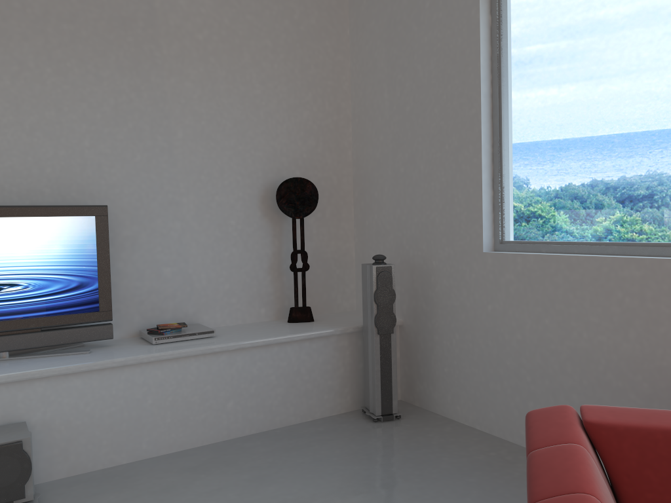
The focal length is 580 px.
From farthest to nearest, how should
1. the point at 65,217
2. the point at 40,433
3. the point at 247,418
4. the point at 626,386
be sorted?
1. the point at 247,418
2. the point at 65,217
3. the point at 40,433
4. the point at 626,386

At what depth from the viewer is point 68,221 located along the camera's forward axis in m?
3.62

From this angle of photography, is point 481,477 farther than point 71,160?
No

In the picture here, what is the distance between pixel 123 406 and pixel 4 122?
1.92 meters

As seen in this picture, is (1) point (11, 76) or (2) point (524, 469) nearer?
(2) point (524, 469)

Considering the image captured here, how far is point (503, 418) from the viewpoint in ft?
12.2

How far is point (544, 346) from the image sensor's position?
11.3ft

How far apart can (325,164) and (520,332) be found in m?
2.18

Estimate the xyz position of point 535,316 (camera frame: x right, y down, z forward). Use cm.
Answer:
(120, 39, 348)

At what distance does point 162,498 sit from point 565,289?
2.47 metres

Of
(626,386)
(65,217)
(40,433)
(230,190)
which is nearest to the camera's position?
(626,386)

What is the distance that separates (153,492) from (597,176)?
117 inches

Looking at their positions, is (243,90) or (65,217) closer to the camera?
(65,217)

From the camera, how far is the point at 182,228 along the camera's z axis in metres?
4.25

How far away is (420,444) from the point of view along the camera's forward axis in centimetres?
368

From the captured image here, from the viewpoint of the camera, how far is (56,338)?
11.8 ft

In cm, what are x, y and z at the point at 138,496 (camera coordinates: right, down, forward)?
(-104, 129, 307)

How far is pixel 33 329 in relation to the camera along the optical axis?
3.54 meters

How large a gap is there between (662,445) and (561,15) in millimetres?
2535

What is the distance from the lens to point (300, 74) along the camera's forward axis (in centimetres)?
474

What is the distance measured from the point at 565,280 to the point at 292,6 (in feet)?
9.98

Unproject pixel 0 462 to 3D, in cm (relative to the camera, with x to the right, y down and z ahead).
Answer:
(-164, 103, 284)

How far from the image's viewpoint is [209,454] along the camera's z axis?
3.60m
